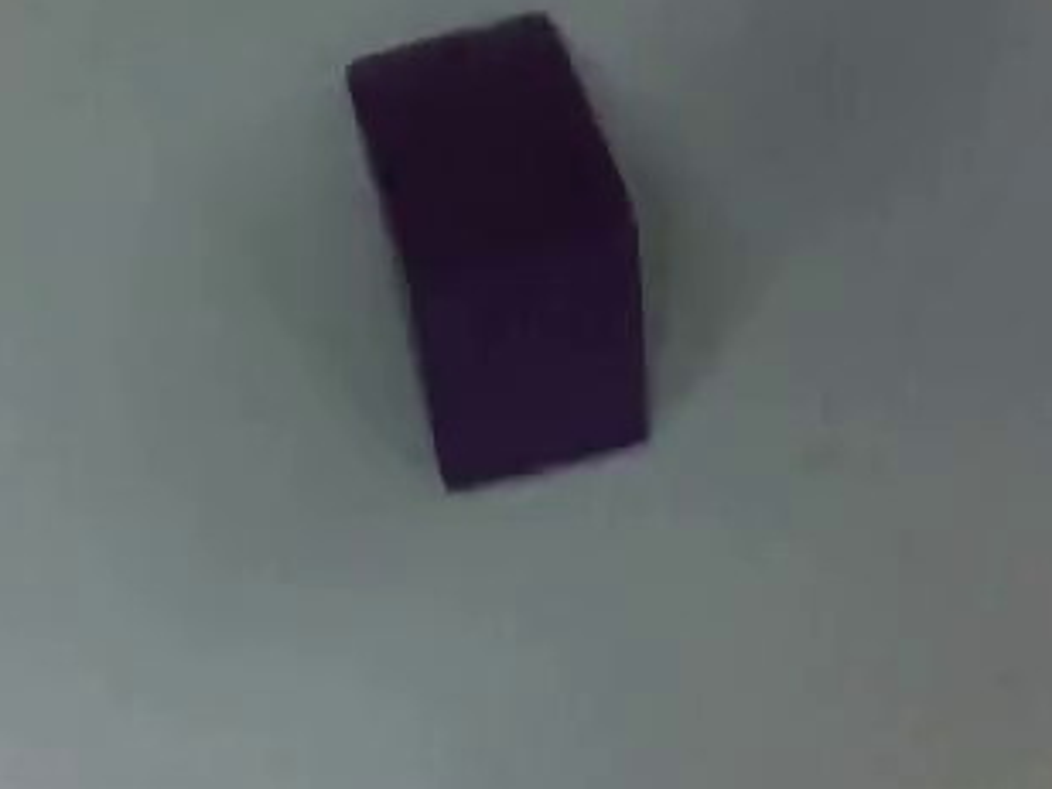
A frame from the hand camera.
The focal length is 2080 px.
### Check whether the width of the block is under 6 cm. Return a boolean.
True

### What distance separates the block from the camera? Roughly is fine.
Approx. 25 cm

